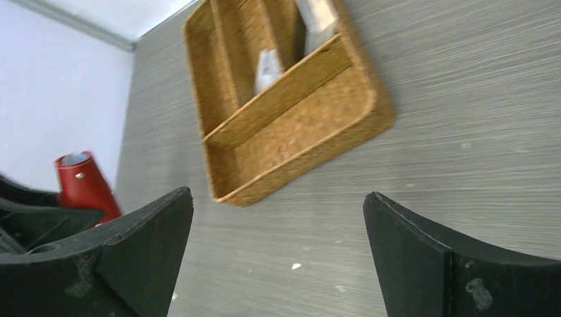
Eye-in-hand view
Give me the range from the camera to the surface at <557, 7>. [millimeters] About 254 millimeters.
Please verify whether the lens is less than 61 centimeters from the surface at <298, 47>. Yes.
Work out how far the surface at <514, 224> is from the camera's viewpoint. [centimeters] About 24.8 centimeters.
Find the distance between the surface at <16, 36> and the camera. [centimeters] About 70.1 centimeters.
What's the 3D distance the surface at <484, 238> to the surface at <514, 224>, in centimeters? About 2.6 centimeters.
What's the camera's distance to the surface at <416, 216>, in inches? About 4.1 inches.
